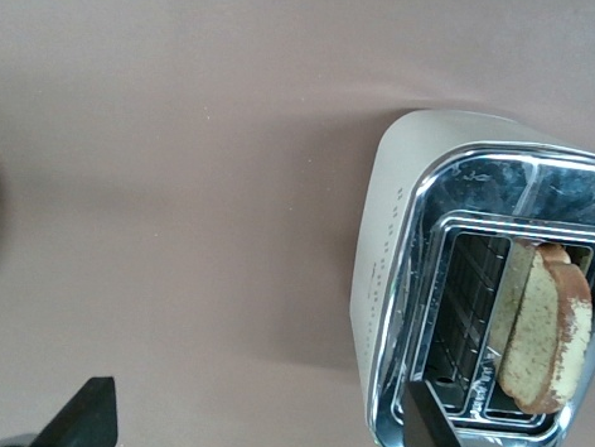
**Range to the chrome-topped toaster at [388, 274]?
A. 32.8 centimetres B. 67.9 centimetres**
A.

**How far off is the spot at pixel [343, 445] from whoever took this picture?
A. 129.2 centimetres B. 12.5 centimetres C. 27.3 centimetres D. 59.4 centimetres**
D.

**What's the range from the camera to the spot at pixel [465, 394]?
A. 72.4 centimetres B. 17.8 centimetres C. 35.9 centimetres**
C.

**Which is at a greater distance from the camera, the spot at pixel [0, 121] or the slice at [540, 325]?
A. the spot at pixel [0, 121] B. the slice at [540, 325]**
A.

